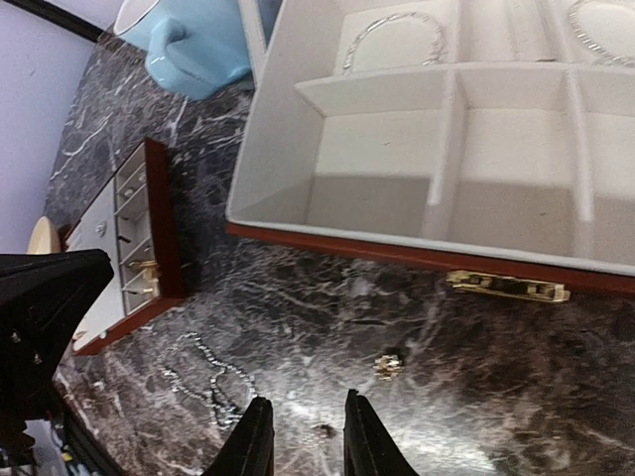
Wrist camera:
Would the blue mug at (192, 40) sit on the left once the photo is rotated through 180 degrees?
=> no
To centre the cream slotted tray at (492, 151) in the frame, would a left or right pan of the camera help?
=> right
